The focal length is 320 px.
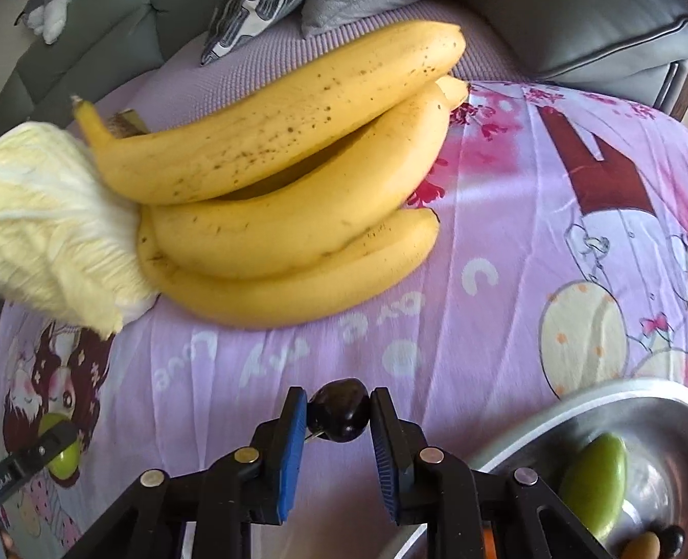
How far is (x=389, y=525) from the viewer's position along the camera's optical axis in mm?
111

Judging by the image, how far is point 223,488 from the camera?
0.06 metres

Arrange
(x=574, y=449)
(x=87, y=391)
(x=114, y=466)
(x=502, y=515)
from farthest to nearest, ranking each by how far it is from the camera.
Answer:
(x=87, y=391) → (x=114, y=466) → (x=574, y=449) → (x=502, y=515)

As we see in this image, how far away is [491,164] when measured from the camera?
0.18 m

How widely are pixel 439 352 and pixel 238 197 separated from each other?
0.12 m

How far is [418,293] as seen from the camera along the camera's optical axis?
15.9 centimetres

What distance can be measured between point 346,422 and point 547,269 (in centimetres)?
13.0

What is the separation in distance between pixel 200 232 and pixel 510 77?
31.3 cm

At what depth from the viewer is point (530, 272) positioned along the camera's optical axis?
0.15 meters

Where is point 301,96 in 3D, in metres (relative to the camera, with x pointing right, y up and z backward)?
(-0.015, 0.069, -0.103)

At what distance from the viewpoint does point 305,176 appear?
133mm

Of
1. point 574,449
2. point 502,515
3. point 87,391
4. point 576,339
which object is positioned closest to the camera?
point 502,515

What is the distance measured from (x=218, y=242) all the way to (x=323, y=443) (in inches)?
4.17

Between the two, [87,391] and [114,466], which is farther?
[87,391]

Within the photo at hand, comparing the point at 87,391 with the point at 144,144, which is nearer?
the point at 144,144

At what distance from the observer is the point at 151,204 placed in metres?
0.12

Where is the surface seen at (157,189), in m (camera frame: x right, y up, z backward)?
(-0.078, 0.040, -0.113)

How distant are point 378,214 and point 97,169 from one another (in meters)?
0.14

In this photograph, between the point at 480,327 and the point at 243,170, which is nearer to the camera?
the point at 243,170

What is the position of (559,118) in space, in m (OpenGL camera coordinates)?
(0.175, 0.137, -0.187)

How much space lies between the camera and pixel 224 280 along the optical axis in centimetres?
15.2

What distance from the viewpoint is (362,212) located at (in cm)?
12.6

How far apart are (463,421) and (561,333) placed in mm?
66
